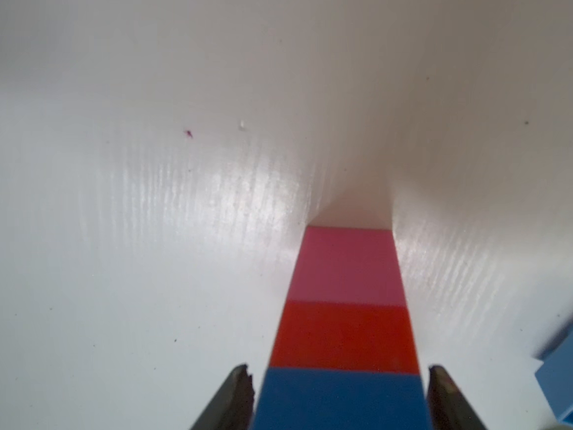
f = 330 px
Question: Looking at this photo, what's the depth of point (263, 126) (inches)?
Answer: 4.0

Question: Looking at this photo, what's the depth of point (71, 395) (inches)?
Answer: 6.7

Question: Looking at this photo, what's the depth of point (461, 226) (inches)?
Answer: 4.2

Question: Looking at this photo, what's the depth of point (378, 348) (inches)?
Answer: 2.9

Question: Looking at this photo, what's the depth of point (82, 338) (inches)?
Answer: 6.0

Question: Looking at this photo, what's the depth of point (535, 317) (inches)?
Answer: 4.7

